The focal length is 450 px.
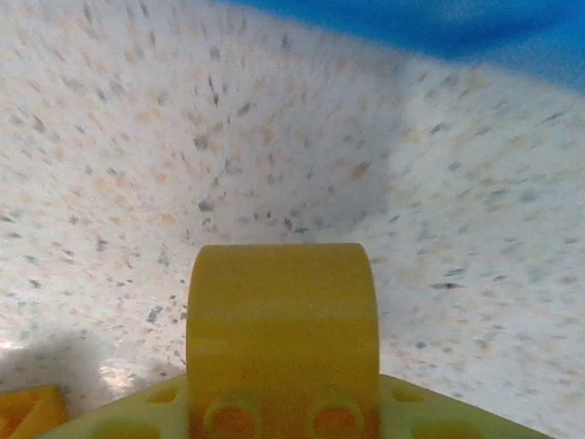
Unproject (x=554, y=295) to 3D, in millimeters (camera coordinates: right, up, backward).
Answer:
(79, -23, -136)

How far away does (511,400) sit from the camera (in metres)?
0.143

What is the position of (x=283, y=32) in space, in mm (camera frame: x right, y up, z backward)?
(-2, 48, -116)

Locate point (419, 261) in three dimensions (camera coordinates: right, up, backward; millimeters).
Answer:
(37, -12, -131)

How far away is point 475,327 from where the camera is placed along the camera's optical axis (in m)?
0.137

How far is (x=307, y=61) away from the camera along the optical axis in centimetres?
11.8

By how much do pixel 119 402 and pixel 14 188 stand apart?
76mm

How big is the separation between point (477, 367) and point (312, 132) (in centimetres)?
8.9

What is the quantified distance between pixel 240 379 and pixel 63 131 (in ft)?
0.277

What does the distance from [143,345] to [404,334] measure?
0.078 metres

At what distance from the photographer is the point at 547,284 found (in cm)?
13.5

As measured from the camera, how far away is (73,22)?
0.112m

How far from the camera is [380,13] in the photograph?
11.6 centimetres

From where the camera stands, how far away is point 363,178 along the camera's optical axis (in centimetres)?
12.5

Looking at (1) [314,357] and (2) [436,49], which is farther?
(2) [436,49]

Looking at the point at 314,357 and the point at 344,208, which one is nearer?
the point at 314,357

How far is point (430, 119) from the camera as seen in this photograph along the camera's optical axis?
123mm

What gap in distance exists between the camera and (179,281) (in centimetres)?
12.8

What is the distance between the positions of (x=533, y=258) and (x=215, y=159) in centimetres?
9.7

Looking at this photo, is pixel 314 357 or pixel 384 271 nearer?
pixel 314 357

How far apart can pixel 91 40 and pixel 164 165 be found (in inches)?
1.42
